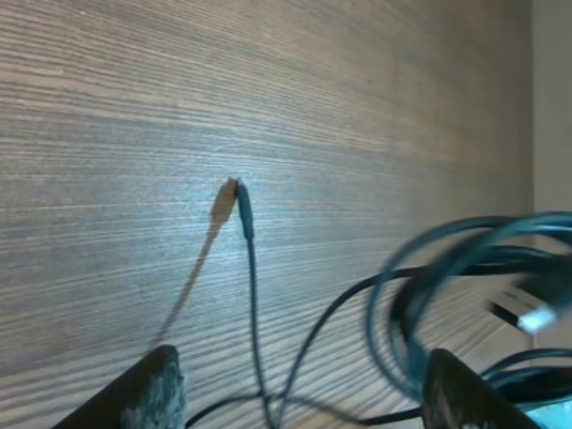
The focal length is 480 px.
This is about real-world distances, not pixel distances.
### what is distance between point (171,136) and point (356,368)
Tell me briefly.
Somewhere around 10.8 in.

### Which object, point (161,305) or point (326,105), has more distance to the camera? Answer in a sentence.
That's point (326,105).

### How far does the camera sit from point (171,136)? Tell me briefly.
10.8 in.

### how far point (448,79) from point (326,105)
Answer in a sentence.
My estimate is 10.5 in.

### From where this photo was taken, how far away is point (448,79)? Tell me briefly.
About 22.8 in from the camera.

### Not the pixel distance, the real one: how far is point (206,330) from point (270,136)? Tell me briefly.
Roughly 5.5 in.

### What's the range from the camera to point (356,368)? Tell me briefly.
Depth: 17.0 in.

